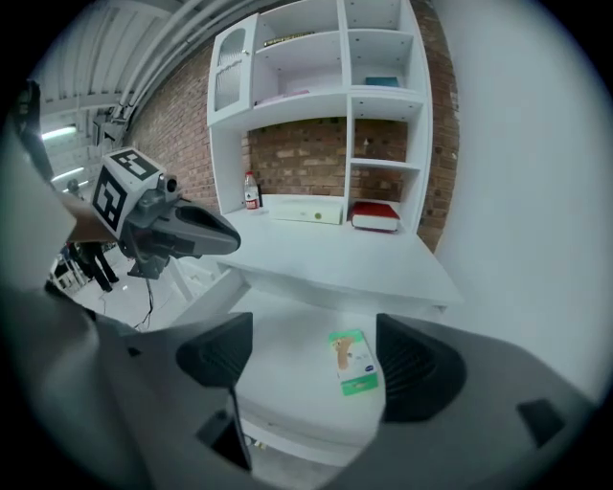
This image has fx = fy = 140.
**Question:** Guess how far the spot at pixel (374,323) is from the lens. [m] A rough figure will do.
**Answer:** 0.31 meters

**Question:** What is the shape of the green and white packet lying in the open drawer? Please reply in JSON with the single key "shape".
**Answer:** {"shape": "rectangular"}

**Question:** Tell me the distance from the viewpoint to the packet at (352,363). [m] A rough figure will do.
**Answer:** 0.23 meters

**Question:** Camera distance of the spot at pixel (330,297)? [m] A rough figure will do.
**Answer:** 0.34 meters

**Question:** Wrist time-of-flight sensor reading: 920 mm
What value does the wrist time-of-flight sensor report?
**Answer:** The wrist time-of-flight sensor reports 920 mm.

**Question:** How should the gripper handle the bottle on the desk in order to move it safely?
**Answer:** Grip its body gently, keeping it upright.

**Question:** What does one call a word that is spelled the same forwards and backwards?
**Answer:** A palindrome

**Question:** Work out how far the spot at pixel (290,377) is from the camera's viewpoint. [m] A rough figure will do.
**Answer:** 0.21 meters

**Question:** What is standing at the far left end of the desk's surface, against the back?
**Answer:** It is a bottle with a red cap.

